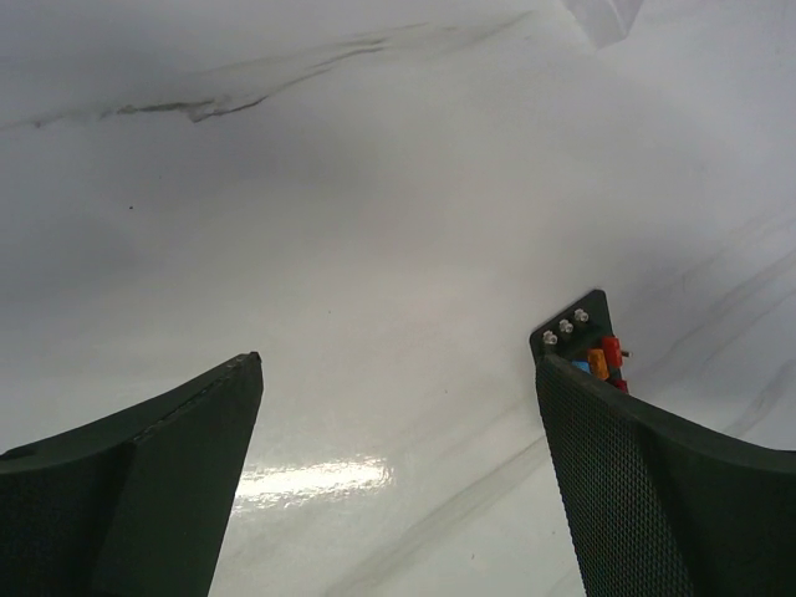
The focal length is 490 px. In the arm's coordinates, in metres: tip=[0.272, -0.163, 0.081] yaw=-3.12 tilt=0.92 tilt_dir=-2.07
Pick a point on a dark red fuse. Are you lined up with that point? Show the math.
Dark red fuse: pixel (612, 348)
Going straight down, the gripper lands at: (290, 325)
Error right in the picture ≈ 0.187 m
Error up in the picture ≈ -0.028 m
Picture right, in the arm's axes = (cos(yaw), sin(yaw)) = (cos(-3.12), sin(-3.12)) = (-1.000, -0.022)
Picture up, in the arm's axes = (-sin(yaw), cos(yaw)) = (0.022, -1.000)
Move = error right * picture right + error up * picture up = 0.187 * (-1.000, -0.022) + (-0.028) * (0.022, -1.000) = (-0.188, 0.024) m
Target = tip + move = (0.272, -0.163) + (-0.188, 0.024) = (0.084, -0.139) m
Length of the move = sqrt((-0.188)^2 + 0.024^2) = 0.190 m
Lined up (within 0.02 m)? 0.190 >= 0.02, so no
